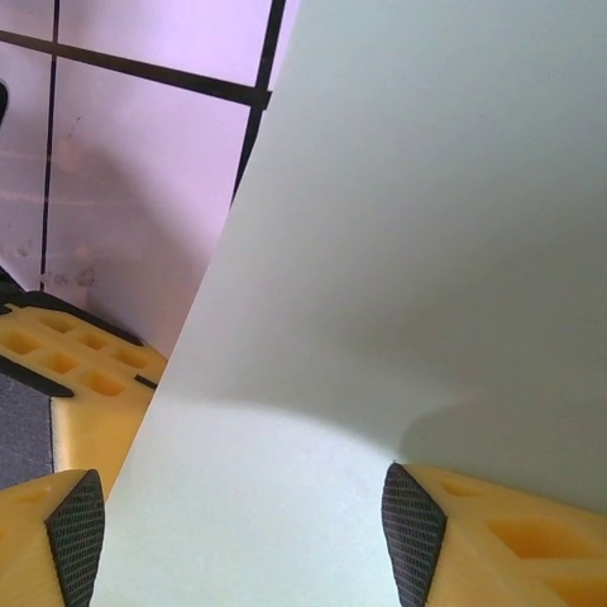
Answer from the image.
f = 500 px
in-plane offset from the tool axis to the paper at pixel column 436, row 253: right 1.3 in and up 1.7 in
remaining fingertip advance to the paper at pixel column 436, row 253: 0.5 in
